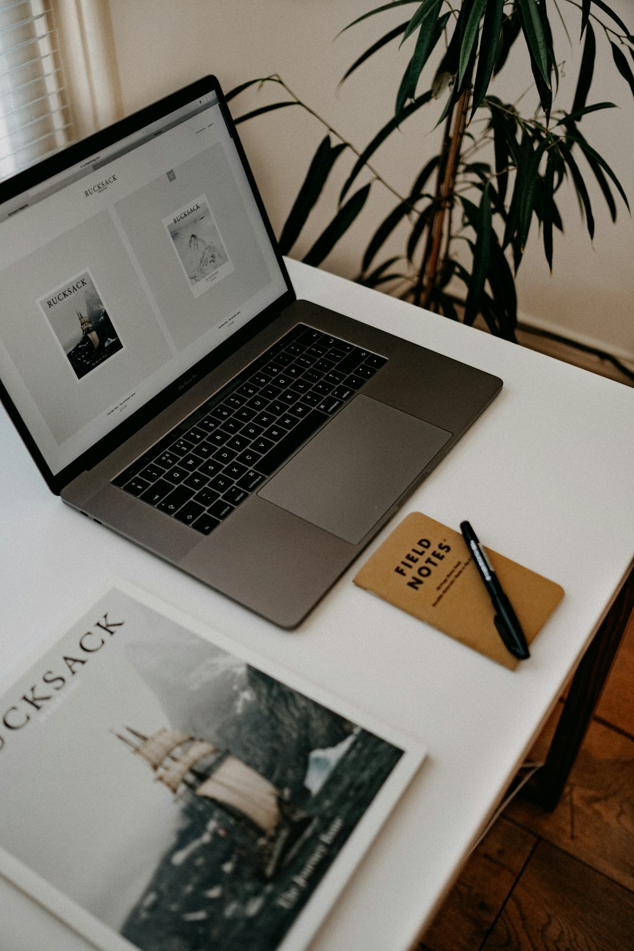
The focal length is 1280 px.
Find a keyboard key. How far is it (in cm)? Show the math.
Location: (291, 442)
Edge pixels: (260, 471), (323, 413)
Span in pixels = √((323 - 260)² + (471 - 413)²) = 86 px
Real span ≈ 6.9 cm
Distance = focal length · real span / span in pixels = 1280 · 6.9 / 86 = 102.7 cm
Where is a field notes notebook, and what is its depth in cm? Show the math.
Location: (454, 586)
Edge pixels: (375, 551), (544, 622)
Span in pixels = √((544 - 375)² + (622 - 551)²) = 183 px
Real span ≈ 13.3 cm
Distance = focal length · real span / span in pixels = 1280 · 13.3 / 183 = 93.0 cm
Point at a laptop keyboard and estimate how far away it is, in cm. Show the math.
Location: (249, 427)
Edge pixels: (152, 505), (357, 347)
Span in pixels = √((357 - 152)² + (505 - 347)²) = 259 px
Real span ≈ 20.8 cm
Distance = focal length · real span / span in pixels = 1280 · 20.8 / 259 = 102.8 cm
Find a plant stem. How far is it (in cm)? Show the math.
Location: (445, 198)
Edge pixels: (422, 306), (468, 84)
Span in pixels = √((468 - 422)² + (306 - 84)²) = 227 px
Real span ≈ 24.2 cm
Distance = focal length · real span / span in pixels = 1280 · 24.2 / 227 = 136.5 cm
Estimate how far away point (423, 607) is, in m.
0.917
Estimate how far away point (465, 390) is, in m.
1.080
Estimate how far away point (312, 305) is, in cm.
115.4
